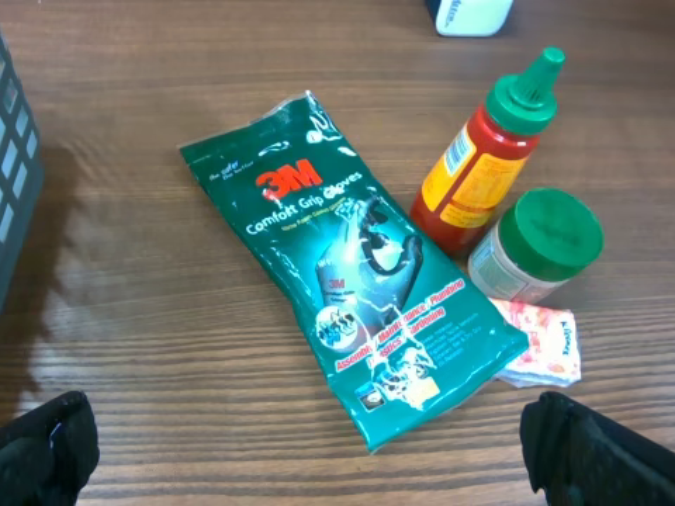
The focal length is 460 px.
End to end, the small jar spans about 0.093 metres.
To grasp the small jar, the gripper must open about 0.062 metres.
